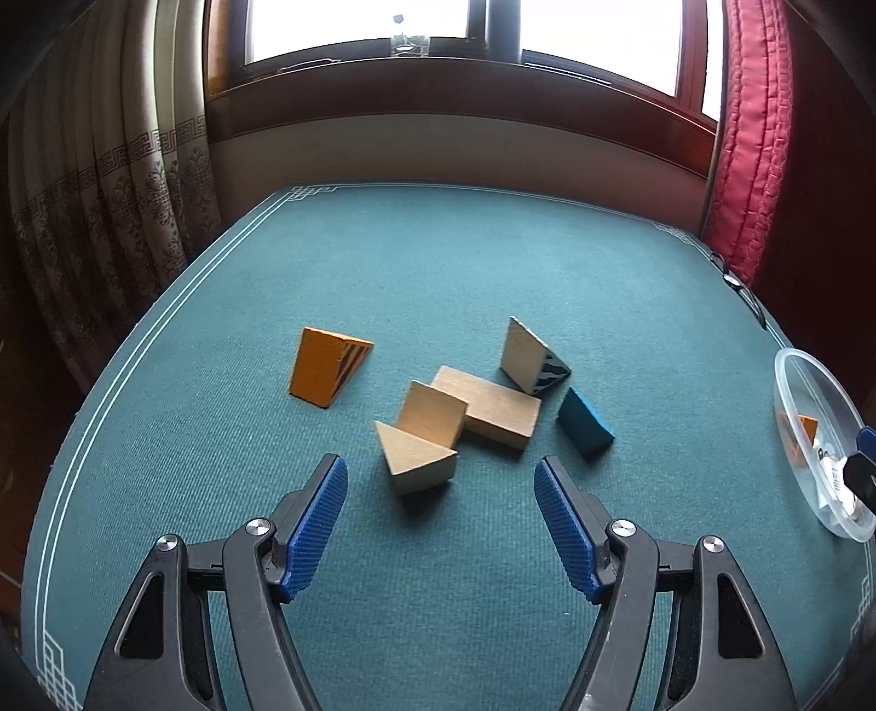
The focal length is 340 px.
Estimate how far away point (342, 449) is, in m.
0.167
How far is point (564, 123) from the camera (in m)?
0.449
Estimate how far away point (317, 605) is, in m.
0.111
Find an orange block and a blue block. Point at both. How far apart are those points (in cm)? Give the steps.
Orange block: at (327, 359), depth ≈ 18.3 cm
Blue block: at (579, 420), depth ≈ 16.8 cm
Difference across the image ≈ 14.2 cm
Depth difference = 18.3 - 16.8 = 1.5 cm
Total distance = √(difference across the image² + depth difference²) = √(14.2² + 1.5²) = 14.3 cm
